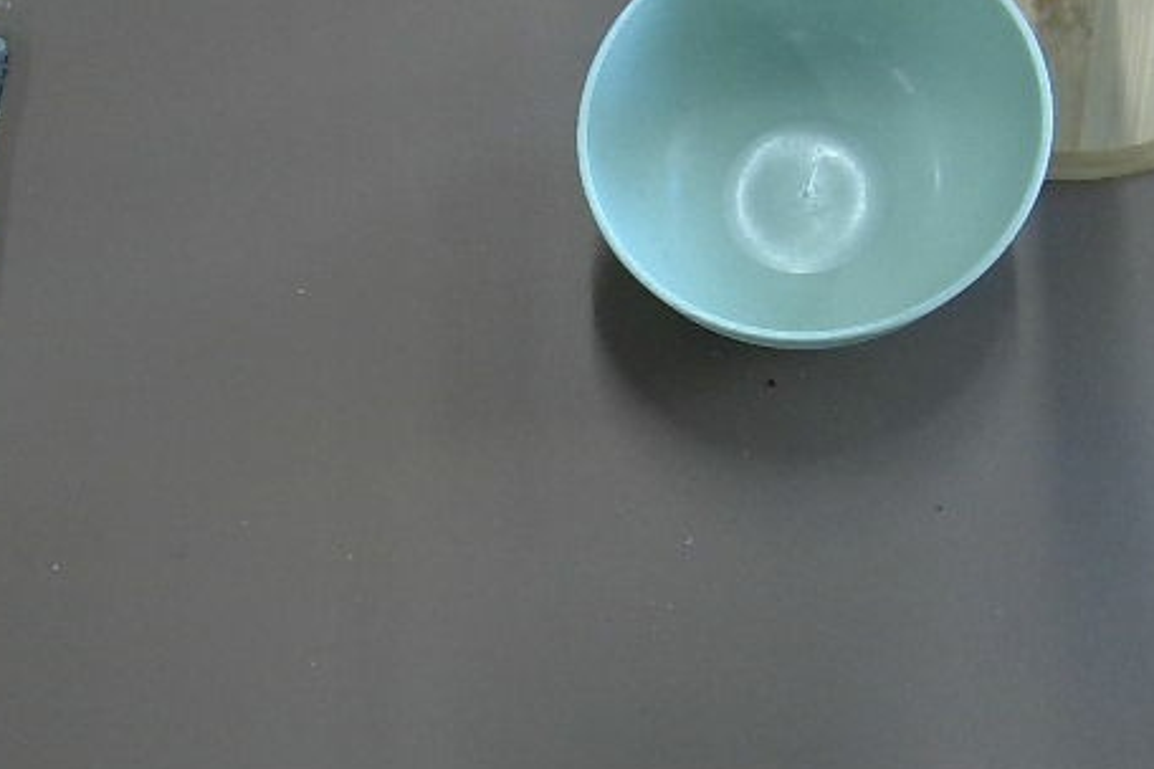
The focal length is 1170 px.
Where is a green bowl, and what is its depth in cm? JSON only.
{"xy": [818, 99], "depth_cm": 38.5}
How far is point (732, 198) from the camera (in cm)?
38.6
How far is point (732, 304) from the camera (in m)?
0.363
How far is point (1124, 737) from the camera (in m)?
0.339
